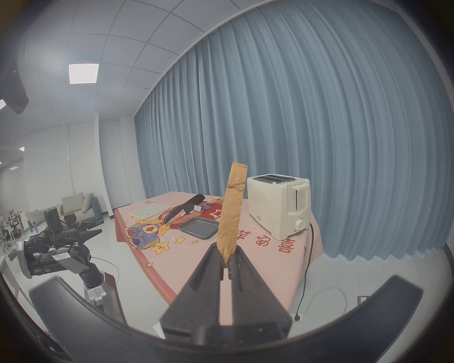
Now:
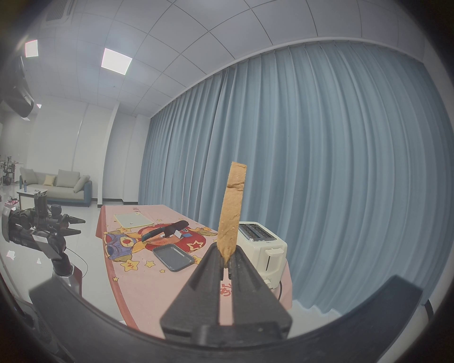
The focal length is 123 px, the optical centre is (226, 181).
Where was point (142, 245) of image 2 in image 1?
[166, 227]
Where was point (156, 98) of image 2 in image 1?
[134, 95]
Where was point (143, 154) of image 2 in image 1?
[138, 154]
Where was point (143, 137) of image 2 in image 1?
[132, 137]
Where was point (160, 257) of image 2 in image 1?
[188, 231]
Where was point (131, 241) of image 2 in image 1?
[154, 227]
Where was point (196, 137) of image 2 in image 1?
[186, 118]
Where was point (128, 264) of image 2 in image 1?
[158, 246]
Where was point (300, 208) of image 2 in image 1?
[307, 159]
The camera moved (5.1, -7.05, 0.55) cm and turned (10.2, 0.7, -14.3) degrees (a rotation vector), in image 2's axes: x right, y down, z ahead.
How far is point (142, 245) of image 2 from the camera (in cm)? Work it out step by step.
In image 1: (166, 227)
Lens distortion: too large to triangulate
Depth by eye ≈ 42.9 cm
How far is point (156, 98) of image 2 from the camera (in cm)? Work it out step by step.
In image 1: (134, 95)
Lens distortion: too large to triangulate
Depth by eye ≈ 245.1 cm
